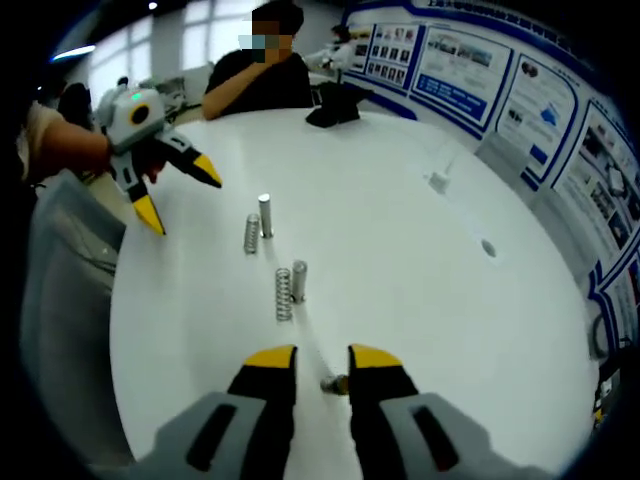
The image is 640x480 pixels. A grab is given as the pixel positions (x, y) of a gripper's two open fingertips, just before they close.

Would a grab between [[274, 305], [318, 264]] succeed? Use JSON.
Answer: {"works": true}

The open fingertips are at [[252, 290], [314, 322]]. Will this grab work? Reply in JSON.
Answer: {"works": false, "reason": "misses"}

